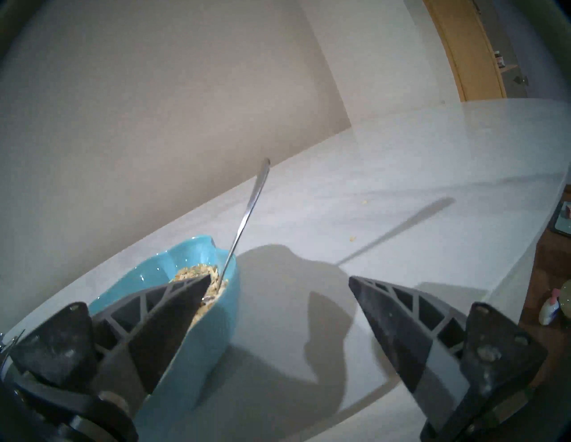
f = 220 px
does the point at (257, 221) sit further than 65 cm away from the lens nope
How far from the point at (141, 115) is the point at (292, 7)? 86.9 cm
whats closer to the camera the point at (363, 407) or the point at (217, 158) the point at (363, 407)
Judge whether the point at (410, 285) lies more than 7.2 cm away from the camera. yep
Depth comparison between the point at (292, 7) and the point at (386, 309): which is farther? the point at (292, 7)
